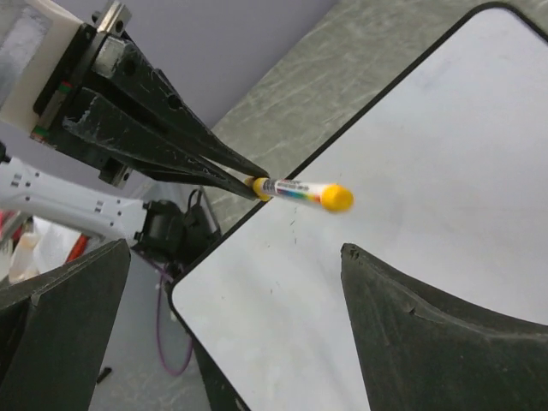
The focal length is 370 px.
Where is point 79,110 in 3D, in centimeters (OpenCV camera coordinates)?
(-9.0, -4.4, 16.4)

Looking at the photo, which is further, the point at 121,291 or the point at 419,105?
the point at 419,105

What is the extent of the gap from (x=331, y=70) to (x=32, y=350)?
2.151 ft

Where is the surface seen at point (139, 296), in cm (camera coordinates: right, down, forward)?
(-26.5, 17.9, 70.9)

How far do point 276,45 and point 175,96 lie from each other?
0.629 m

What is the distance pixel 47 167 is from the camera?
72.4 cm

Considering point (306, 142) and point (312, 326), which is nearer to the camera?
point (312, 326)

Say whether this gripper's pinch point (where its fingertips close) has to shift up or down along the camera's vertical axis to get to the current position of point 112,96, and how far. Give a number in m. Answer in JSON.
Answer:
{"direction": "up", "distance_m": 0.073}

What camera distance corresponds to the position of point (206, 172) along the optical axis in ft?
0.722

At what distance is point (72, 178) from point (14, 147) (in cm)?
12.7

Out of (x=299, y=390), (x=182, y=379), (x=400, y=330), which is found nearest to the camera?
(x=400, y=330)

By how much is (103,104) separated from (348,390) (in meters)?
0.326

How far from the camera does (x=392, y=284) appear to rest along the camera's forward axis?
0.102 meters

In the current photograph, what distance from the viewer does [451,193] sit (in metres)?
0.325

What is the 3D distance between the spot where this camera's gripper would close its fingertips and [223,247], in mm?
236

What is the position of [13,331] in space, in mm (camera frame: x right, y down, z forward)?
(-55, 26, 73)

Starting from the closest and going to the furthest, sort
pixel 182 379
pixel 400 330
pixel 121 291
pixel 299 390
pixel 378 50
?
pixel 400 330 → pixel 121 291 → pixel 299 390 → pixel 182 379 → pixel 378 50

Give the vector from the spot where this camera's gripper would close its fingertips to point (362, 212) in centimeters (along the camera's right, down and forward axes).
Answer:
(9.7, -1.1, 19.6)

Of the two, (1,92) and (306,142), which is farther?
(306,142)

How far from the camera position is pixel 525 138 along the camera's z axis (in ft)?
1.016

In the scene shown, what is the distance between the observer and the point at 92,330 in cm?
11.3

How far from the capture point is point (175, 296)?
397 mm

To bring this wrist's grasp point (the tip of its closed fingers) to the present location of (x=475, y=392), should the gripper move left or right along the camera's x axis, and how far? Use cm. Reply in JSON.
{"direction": "right", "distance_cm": 5.1}

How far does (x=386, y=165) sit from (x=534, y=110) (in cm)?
11.8

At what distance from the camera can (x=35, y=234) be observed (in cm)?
105.0

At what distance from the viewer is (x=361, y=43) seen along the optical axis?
644 mm

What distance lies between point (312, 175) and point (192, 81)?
1.605 ft
